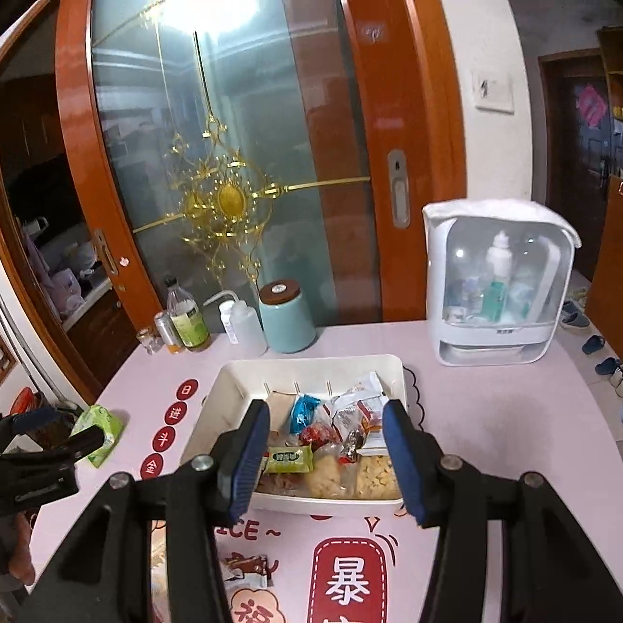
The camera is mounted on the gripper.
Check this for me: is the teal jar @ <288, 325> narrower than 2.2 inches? Nope.
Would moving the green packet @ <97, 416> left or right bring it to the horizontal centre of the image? Right.
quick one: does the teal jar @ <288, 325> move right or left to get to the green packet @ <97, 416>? Left.
